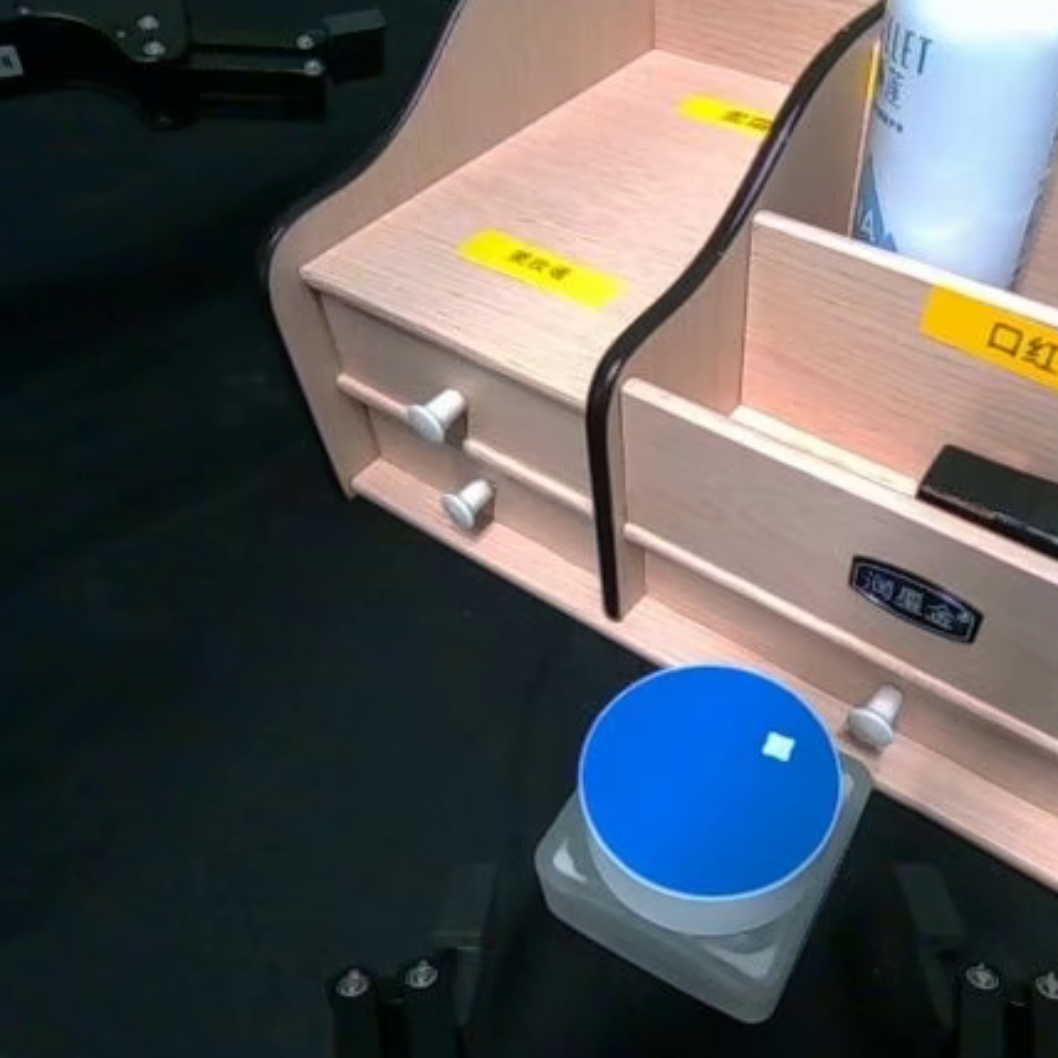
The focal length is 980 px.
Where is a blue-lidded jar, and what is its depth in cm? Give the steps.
Location: (705, 792)
Edges: (576, 769), (828, 882)
Apparent span = √((828 − 576)² + (882 − 769)²) = 276 px
Physical span ≈ 5.7 cm
Depth = focal length × physical span / apparent span = 980 × 5.7 / 276 = 20.2 cm
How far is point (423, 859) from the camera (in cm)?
24.5
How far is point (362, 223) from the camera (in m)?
0.279
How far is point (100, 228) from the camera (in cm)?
44.2
